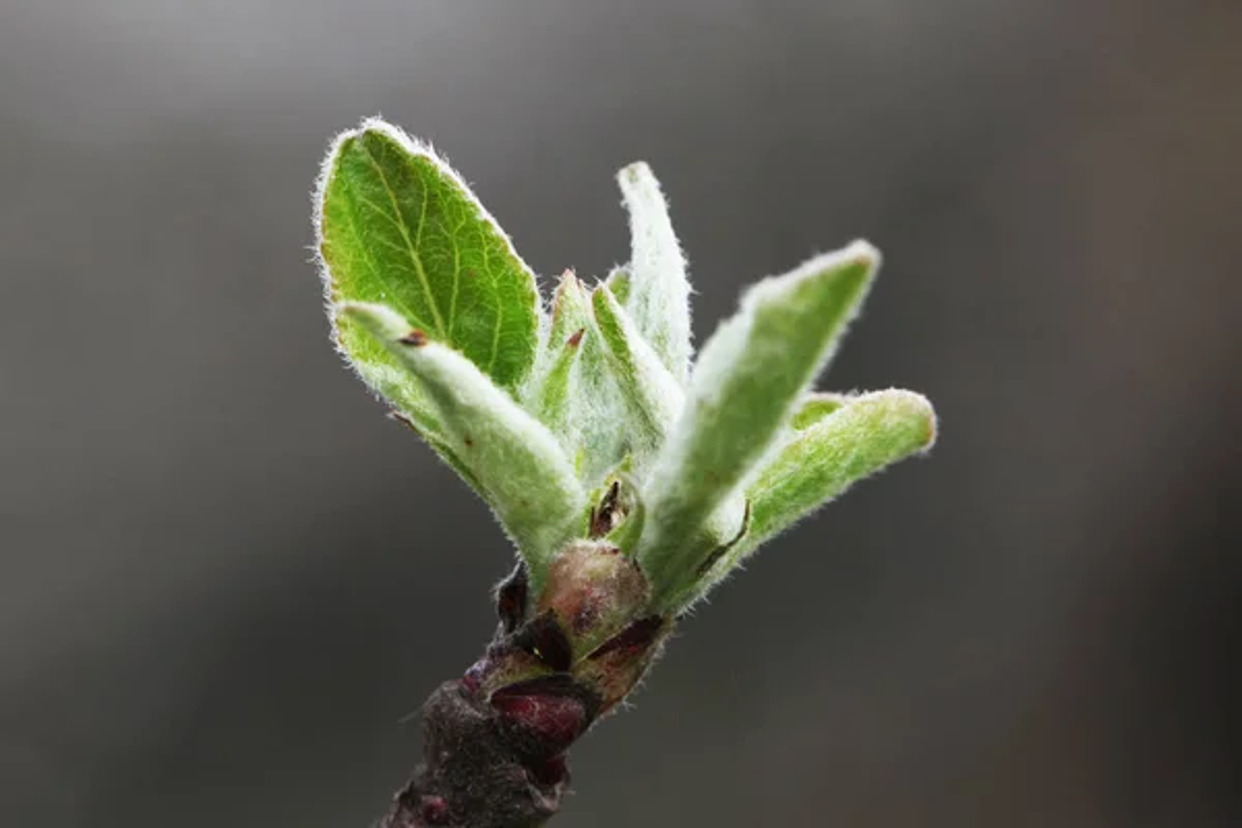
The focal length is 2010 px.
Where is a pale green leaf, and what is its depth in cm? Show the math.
Position in the image: (744, 404)
Edges: (644, 570), (855, 243)
Apparent size = sqrt((855 - 644)^2 + (570 - 243)^2) = 389 px
Physical size ≈ 1.5 cm
Depth = focal length * physical size / apparent size = 2010 * 1.5 / 389 = 7.8 cm
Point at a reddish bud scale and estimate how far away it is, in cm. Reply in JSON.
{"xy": [545, 717], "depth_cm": 8.3}
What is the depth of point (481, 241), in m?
0.091
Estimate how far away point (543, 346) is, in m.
0.092
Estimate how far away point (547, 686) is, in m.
0.083
